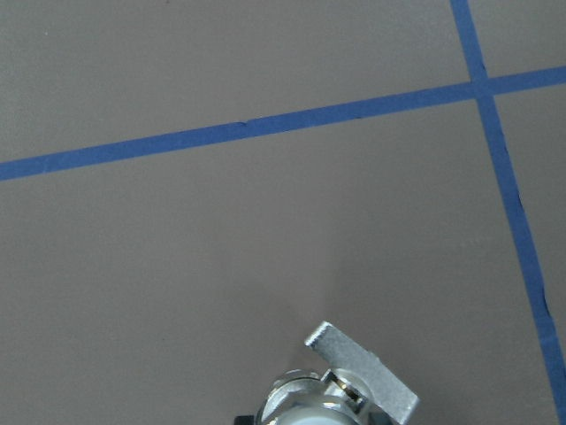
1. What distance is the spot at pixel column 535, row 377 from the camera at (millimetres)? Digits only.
216
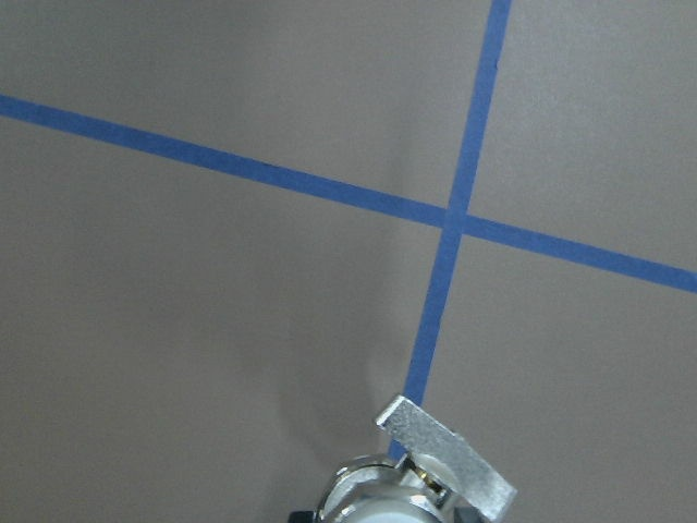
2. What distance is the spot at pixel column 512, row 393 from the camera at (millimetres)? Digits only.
242
